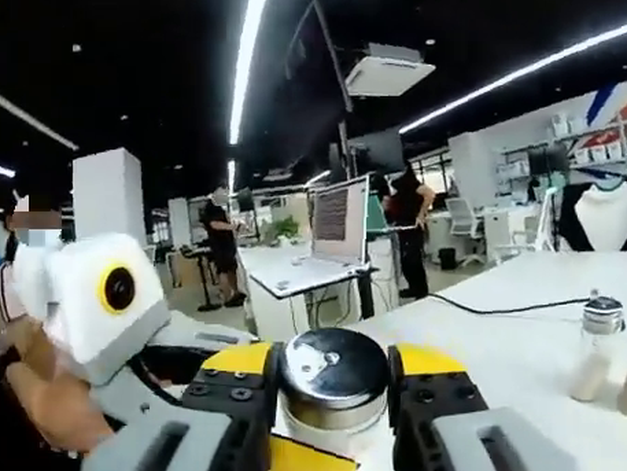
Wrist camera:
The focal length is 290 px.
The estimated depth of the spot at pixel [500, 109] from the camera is 446.6cm.
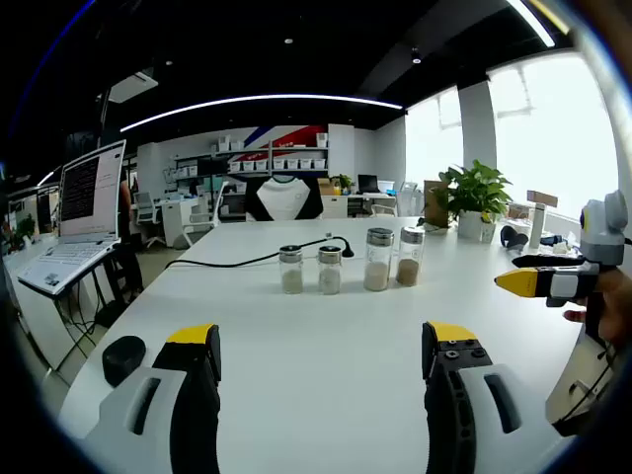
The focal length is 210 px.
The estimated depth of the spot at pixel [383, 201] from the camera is 335.9cm.
